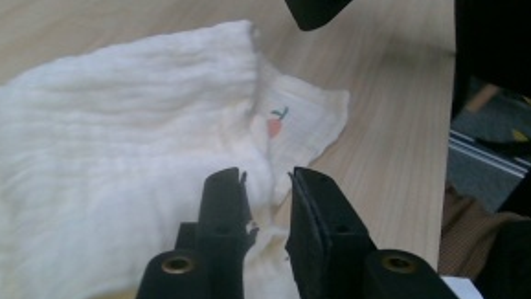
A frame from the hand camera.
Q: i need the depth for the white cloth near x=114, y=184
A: 16.5 cm
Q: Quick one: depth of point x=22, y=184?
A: 15.7 cm
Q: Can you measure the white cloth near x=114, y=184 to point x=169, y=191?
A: 2.4 cm
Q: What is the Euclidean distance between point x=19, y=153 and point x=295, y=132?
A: 14.3 cm
